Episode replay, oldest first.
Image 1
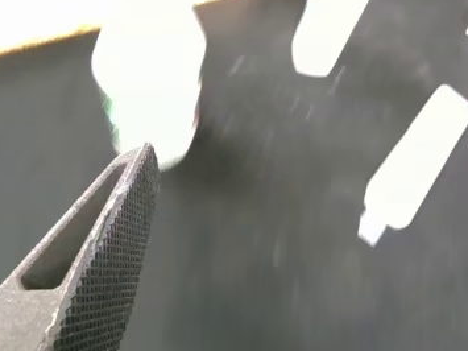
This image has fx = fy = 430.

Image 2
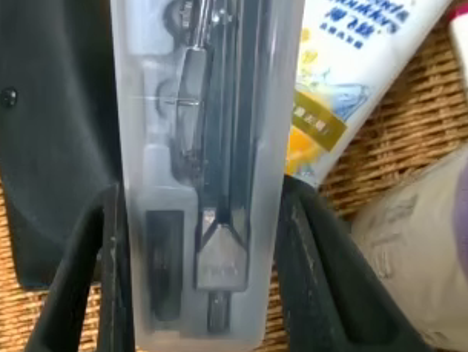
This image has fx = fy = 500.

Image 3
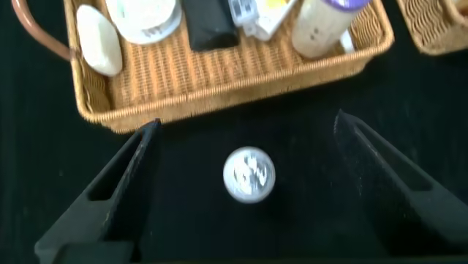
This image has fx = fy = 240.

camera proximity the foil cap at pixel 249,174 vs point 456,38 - The foil cap at pixel 249,174
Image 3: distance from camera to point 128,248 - 0.061 m
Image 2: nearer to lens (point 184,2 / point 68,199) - Point 184,2
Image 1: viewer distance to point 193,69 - 0.214 m
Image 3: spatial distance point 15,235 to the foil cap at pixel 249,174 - 0.340 m
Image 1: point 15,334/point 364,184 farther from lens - Point 364,184
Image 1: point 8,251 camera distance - 0.263 m
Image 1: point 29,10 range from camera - 0.297 m
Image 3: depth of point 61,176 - 0.328 m
